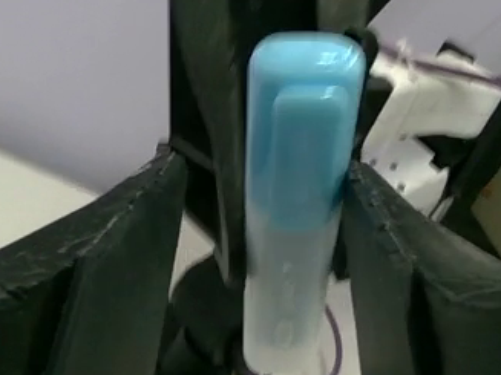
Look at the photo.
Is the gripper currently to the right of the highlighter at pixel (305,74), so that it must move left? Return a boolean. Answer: false
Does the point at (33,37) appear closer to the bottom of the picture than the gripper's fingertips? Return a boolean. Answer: false
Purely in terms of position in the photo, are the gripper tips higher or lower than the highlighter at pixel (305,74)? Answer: lower
